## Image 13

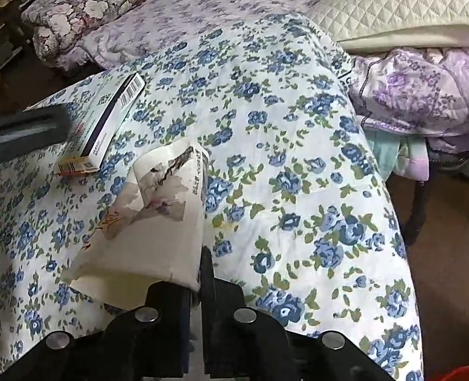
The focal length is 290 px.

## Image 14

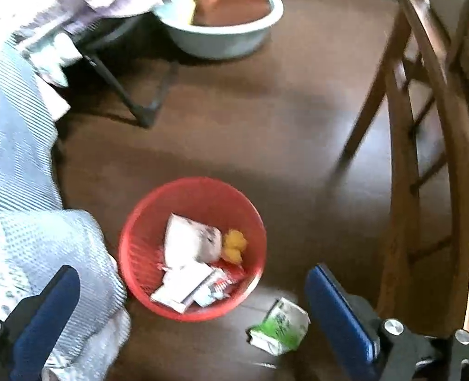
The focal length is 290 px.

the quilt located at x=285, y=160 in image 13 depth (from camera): 0.168 meters
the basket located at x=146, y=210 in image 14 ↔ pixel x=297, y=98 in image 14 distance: 0.512 meters
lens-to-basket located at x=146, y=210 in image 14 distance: 0.421 meters
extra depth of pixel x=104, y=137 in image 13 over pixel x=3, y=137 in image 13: 0.110 meters
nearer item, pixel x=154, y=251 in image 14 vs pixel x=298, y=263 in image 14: Pixel x=154, y=251 in image 14
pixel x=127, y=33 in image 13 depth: 0.746 meters
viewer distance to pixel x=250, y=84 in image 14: 0.753 meters
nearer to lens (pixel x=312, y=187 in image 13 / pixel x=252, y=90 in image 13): Pixel x=312, y=187 in image 13
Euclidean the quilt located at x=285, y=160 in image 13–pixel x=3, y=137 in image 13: 0.152 meters
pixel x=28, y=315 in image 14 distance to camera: 0.064 meters
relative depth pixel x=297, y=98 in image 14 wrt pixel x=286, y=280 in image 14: 0.196 meters
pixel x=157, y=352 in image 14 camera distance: 0.473 meters
